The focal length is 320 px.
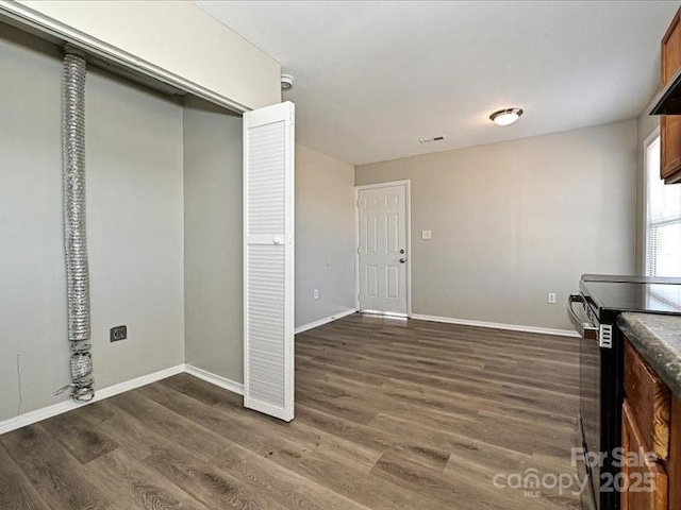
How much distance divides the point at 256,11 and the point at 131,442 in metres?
2.61

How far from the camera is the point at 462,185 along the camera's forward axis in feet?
14.8

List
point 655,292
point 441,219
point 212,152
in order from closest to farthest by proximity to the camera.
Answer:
1. point 655,292
2. point 212,152
3. point 441,219

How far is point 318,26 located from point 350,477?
101 inches

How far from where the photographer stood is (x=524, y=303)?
13.5 ft

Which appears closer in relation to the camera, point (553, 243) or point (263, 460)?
point (263, 460)

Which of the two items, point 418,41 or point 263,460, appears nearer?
point 263,460

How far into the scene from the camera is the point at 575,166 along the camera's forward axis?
380 centimetres

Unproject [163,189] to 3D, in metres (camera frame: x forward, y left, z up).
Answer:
(2.80, 1.55, 0.57)

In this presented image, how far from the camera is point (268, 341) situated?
2170mm

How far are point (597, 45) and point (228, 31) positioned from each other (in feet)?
7.99

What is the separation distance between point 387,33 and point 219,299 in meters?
2.29

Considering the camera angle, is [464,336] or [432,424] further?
[464,336]

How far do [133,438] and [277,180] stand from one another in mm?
1785

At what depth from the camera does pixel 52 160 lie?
7.06ft

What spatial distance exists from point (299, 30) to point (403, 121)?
1.78 meters

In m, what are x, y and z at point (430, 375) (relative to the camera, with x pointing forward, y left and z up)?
(2.77, -0.78, -1.05)

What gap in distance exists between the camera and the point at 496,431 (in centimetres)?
194

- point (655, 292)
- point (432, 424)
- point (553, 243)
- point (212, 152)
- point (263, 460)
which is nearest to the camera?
point (655, 292)

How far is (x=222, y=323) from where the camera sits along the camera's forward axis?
264cm

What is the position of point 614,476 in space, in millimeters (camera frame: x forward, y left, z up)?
(998, -853, -691)

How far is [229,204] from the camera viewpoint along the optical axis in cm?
256

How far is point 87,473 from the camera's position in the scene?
162 cm
